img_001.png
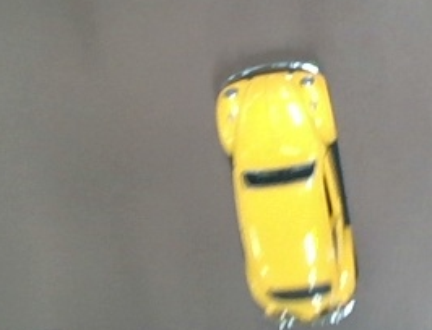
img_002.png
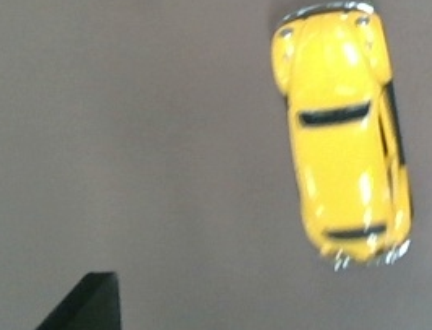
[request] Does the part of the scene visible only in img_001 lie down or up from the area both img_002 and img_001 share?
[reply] up
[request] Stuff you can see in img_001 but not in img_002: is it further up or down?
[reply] up
